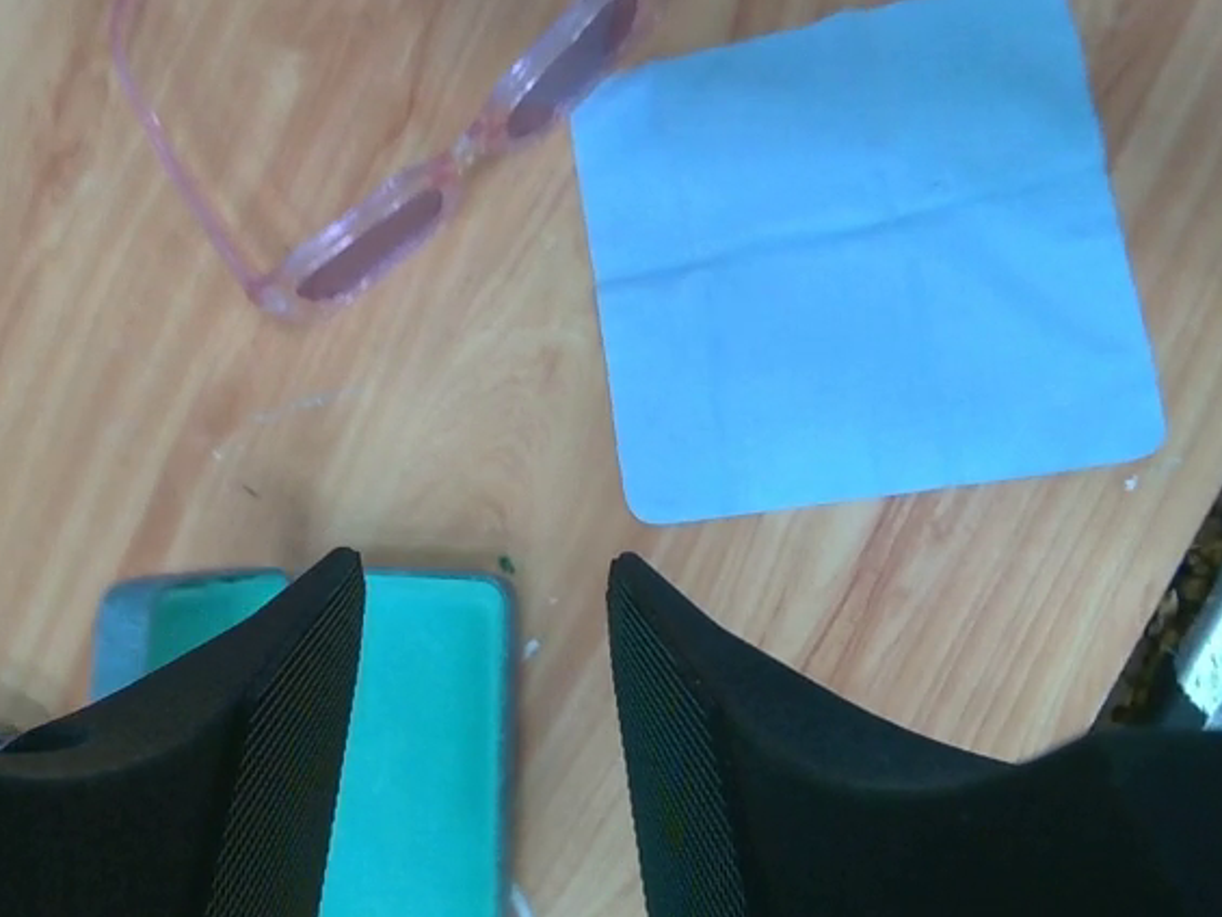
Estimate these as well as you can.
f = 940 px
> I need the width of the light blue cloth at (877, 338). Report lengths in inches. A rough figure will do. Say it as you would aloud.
five inches
